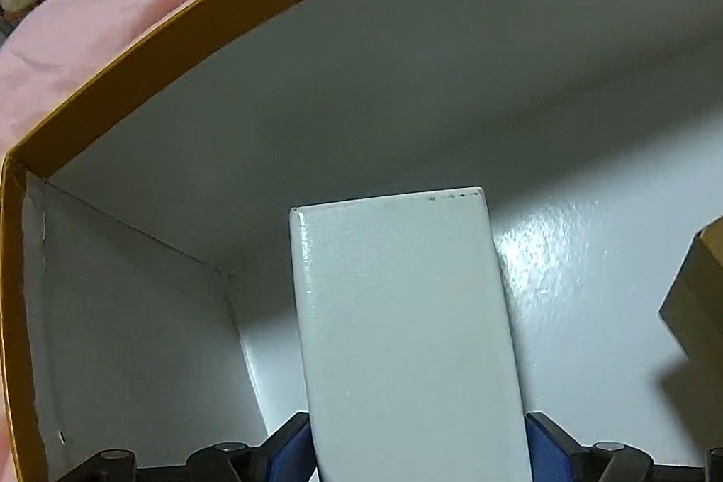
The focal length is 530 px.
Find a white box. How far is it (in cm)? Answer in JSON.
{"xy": [415, 405], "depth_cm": 13.3}
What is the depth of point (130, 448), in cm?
12.0
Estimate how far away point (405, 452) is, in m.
0.130
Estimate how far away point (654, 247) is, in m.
0.173
